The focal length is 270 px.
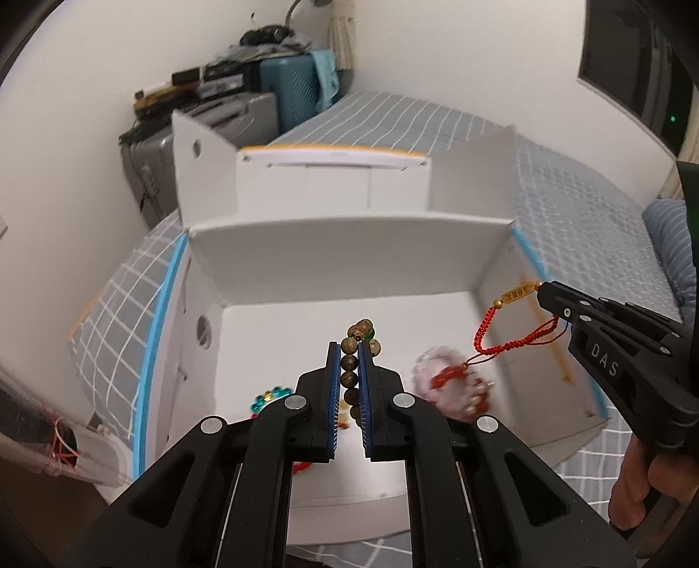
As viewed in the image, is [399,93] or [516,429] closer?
[516,429]

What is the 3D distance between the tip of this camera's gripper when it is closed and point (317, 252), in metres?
0.137

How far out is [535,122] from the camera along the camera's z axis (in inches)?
29.54

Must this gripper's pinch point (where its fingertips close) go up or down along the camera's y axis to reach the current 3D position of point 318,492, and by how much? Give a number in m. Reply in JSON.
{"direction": "down", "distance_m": 0.145}

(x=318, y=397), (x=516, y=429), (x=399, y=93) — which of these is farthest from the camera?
(x=399, y=93)

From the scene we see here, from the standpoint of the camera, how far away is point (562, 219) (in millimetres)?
522

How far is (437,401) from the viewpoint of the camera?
0.745ft

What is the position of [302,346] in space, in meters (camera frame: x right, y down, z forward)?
(-0.046, 0.061, 0.272)

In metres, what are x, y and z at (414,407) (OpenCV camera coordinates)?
(0.021, 0.037, 0.074)

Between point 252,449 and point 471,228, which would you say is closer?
point 252,449

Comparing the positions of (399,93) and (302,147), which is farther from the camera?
(399,93)

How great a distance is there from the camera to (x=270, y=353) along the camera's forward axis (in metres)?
0.264

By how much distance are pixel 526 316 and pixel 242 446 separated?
27.4 cm

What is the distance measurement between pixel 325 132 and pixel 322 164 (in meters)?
0.394

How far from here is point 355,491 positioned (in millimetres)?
186

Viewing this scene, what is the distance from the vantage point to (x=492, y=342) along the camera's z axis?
28.5cm

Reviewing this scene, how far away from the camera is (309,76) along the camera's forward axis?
2.323 ft

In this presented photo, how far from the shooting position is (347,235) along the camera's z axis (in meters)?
0.236

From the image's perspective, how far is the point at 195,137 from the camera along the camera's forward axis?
214 millimetres

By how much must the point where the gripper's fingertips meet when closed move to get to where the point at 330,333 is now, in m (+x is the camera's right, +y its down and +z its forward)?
(-0.018, 0.015, 0.153)

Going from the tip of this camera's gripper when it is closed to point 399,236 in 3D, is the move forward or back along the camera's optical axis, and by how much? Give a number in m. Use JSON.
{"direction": "forward", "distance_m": 0.113}

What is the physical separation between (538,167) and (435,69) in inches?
22.49

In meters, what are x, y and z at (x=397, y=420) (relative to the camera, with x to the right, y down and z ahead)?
(0.015, 0.040, 0.073)

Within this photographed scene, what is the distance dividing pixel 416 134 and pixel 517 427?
838mm

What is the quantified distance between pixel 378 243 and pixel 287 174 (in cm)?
24.6

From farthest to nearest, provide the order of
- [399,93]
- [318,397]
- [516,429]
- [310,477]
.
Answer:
[399,93] → [516,429] → [310,477] → [318,397]

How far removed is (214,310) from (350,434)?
18.7 centimetres
